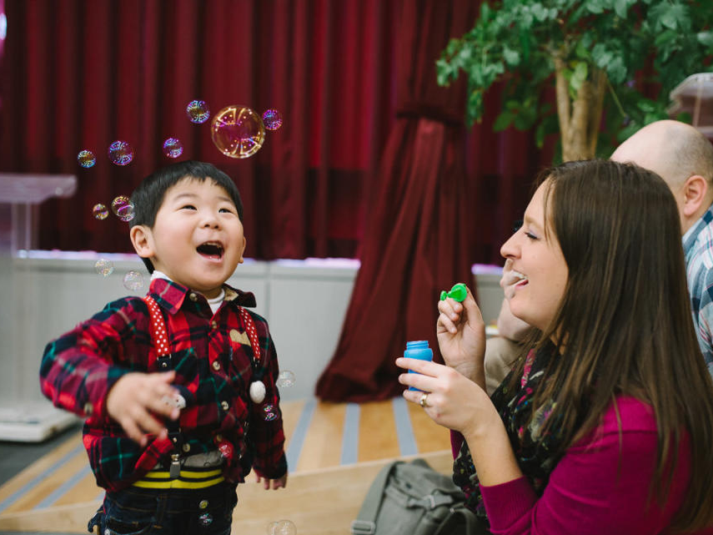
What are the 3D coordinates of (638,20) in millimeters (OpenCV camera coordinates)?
(881, -772, 2011)

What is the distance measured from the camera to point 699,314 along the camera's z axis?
1.34 metres

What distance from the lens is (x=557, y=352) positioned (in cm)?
100

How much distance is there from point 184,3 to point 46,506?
2.06 m

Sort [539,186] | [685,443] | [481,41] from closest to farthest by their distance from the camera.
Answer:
[685,443], [539,186], [481,41]

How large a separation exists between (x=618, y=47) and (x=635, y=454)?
145 cm

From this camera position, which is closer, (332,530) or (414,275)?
(332,530)

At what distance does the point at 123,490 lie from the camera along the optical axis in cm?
95

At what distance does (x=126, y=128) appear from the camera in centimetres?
289

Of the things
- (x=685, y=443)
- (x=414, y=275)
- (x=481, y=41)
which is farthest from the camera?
(x=414, y=275)

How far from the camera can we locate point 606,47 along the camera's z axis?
1.89 metres

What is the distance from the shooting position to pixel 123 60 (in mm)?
2867

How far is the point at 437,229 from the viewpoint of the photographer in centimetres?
269

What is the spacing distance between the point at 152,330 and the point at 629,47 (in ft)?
5.55

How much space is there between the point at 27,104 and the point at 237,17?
41.2 inches

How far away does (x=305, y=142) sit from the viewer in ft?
9.25

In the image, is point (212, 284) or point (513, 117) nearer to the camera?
point (212, 284)

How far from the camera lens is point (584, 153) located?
210 cm

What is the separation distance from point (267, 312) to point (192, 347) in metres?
1.91

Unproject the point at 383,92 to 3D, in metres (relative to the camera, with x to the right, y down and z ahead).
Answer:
(0.12, -0.79, 2.88)

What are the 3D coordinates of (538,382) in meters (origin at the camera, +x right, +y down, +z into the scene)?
(0.28, 0.18, 0.99)

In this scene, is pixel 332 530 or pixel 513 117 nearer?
pixel 332 530

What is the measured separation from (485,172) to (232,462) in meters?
2.23
